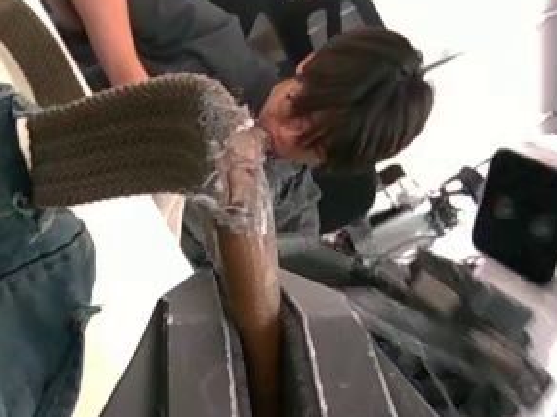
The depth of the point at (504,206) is 0.27 metres.
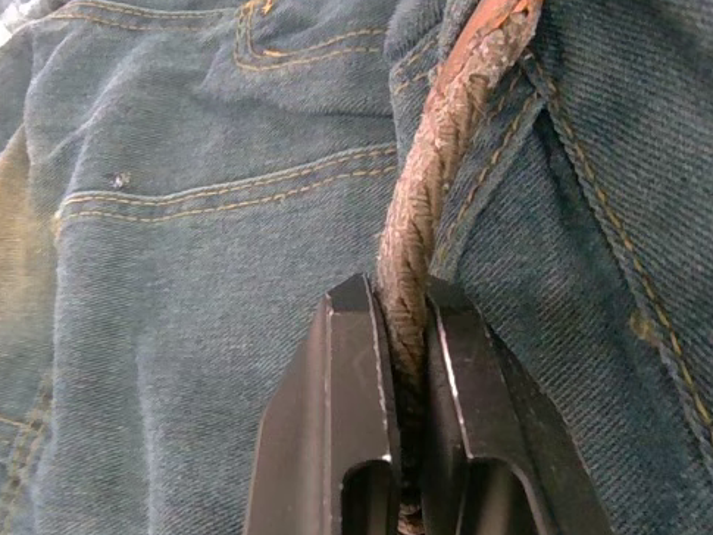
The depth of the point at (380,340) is 0.07 metres.
